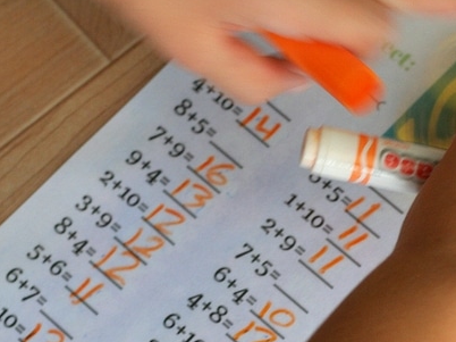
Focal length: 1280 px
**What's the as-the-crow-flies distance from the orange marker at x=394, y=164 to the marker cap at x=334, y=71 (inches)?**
1.4 inches

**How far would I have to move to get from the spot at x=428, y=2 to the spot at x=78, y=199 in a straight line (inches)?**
5.5 inches

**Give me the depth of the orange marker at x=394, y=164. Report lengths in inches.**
16.5 inches

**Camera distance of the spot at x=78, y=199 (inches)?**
17.7 inches

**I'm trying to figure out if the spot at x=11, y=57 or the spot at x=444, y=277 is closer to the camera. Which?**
The spot at x=444, y=277

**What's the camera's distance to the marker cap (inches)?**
16.1 inches

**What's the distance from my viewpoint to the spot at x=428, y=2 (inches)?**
16.7 inches

